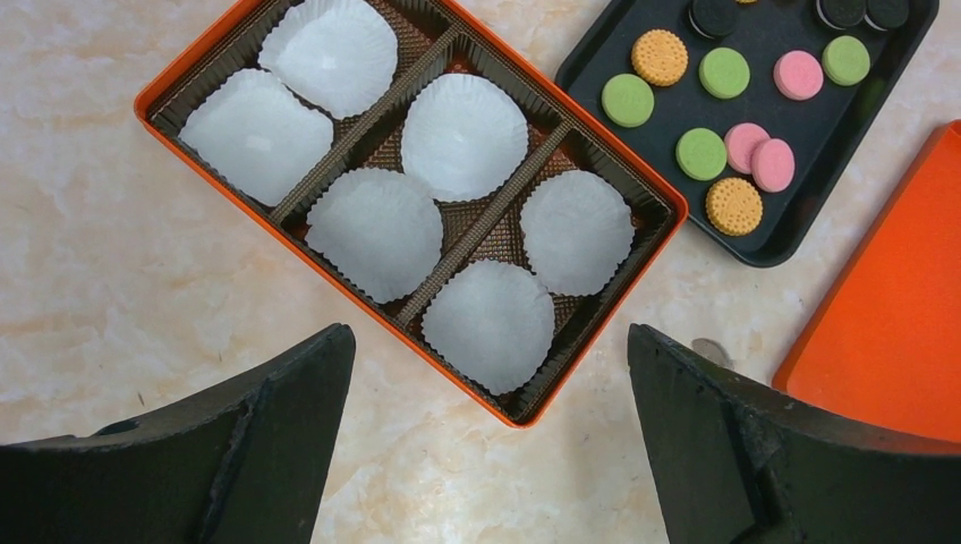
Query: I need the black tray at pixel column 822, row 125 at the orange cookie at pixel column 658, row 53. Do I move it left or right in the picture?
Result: left
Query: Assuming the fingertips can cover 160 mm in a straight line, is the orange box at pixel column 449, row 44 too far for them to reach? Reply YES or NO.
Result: YES
